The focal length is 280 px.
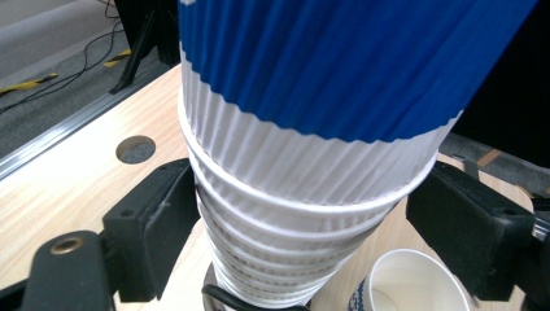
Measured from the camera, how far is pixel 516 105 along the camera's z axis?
1103 mm

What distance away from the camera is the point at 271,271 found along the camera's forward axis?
0.09m

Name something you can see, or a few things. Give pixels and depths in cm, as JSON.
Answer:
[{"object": "white ribbed cups", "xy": [286, 214], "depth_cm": 6.4}]

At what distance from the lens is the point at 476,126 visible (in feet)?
4.18

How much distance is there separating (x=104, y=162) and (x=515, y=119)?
4.749ft

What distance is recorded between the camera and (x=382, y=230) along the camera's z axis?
347mm

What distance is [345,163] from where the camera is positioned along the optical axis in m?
0.05

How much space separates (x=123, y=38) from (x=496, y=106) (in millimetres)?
1942

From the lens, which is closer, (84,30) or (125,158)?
(125,158)

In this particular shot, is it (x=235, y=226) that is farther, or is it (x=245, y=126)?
(x=235, y=226)

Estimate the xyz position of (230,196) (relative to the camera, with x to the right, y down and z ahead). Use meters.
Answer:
(-0.011, 0.010, 0.067)

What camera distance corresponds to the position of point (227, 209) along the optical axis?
7.0 cm

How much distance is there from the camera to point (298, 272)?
3.51 inches

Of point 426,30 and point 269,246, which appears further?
point 269,246

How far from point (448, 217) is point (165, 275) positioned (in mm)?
77

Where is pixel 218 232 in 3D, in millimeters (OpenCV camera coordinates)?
(-18, 24, 89)

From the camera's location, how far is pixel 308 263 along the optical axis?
83mm

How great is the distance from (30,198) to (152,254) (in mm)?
349
